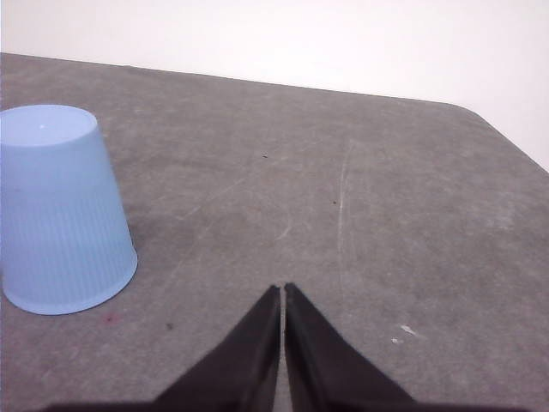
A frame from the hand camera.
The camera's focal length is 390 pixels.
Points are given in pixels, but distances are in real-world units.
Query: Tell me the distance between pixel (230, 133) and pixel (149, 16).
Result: 29.2 cm
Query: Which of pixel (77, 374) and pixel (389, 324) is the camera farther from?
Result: pixel (389, 324)
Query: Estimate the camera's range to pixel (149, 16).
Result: 62.9 cm
